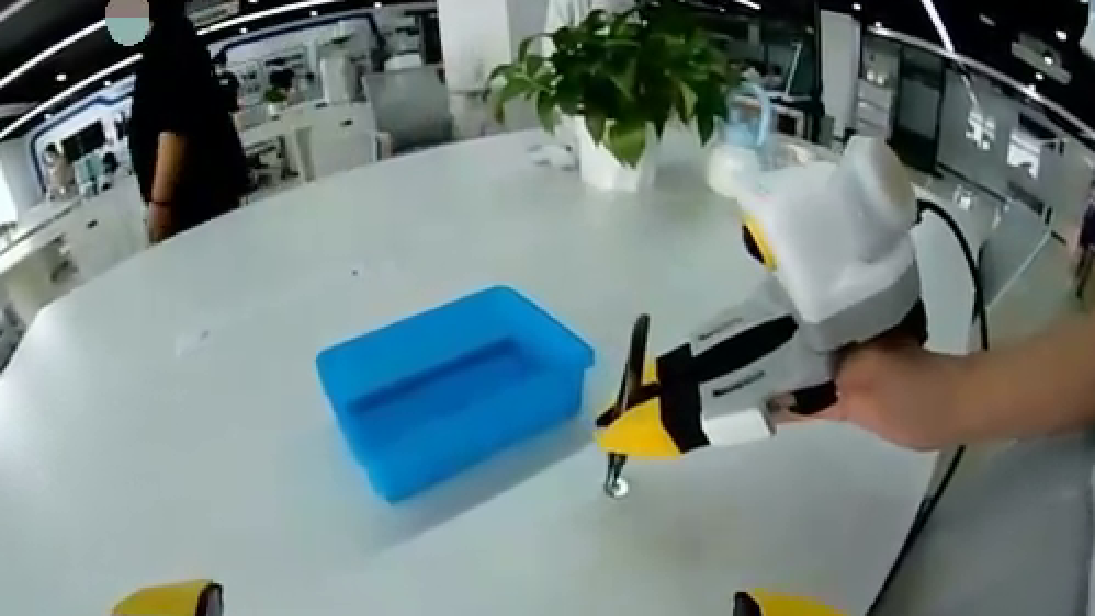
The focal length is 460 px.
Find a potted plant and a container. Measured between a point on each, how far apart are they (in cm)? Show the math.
Potted plant: pixel (628, 73), depth ≈ 49.9 cm
Container: pixel (459, 380), depth ≈ 37.4 cm
Gap across the image ≈ 44.9 cm
Depth gap = 49.9 − 37.4 = 12.5 cm
Straight-line distance = √(gap across the image² + depth gap²) = √(44.9² + 12.5²) = 46.6 cm
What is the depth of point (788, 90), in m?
1.266
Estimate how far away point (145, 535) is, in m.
0.269
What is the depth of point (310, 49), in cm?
383.7
